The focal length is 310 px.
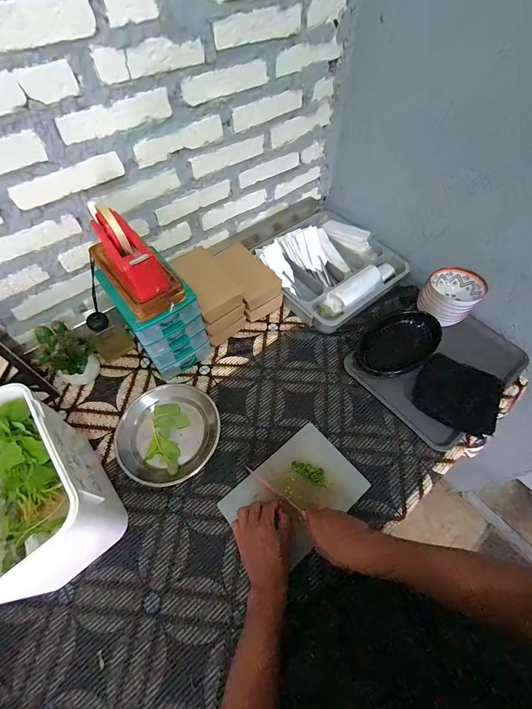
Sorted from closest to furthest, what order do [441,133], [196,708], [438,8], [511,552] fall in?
[196,708] < [438,8] < [441,133] < [511,552]

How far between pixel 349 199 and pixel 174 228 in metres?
0.542

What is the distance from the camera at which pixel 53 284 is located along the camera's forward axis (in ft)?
2.095

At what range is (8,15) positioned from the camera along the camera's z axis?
38.1 centimetres

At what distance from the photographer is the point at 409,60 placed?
0.633 meters

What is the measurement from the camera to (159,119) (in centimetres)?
56.0

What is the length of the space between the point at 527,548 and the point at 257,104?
1.687m

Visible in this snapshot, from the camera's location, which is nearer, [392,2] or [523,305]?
[392,2]

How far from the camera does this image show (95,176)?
551 mm

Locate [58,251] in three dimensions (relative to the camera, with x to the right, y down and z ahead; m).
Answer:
(-0.397, -0.198, 0.597)

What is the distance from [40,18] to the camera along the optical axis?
399mm

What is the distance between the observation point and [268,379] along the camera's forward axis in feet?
2.376

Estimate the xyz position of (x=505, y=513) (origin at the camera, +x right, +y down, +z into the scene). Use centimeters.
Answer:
(92.6, 61.3, 120.4)

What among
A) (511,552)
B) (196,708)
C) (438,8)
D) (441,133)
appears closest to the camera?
(196,708)

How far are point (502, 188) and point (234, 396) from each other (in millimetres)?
709

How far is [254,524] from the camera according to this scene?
50.9 centimetres

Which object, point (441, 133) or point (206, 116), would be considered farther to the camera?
point (441, 133)

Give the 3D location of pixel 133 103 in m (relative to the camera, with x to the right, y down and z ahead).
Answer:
(-0.222, -0.419, 0.520)

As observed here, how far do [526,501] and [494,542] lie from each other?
0.203 meters

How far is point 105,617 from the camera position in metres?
0.501

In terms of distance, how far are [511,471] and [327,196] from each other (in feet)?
3.711

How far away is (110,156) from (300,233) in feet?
1.460

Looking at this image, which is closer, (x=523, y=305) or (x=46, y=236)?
(x=46, y=236)
